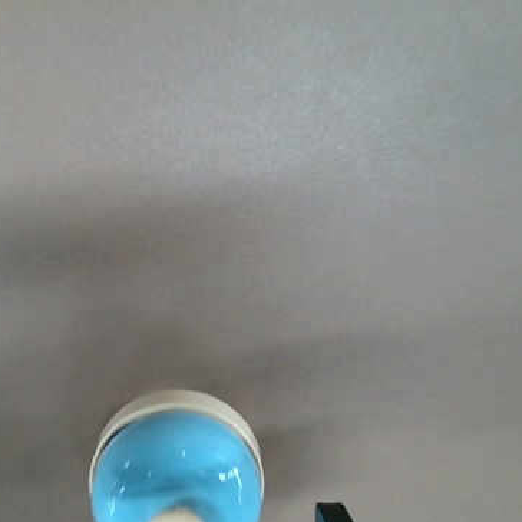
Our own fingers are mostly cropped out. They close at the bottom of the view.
From where the fingers are now, what move reaches the glossy blue dome-shaped bell? Give all three directions. In cm, please.
=> 0.7 to the right, then 0.6 up, then 1.1 forward
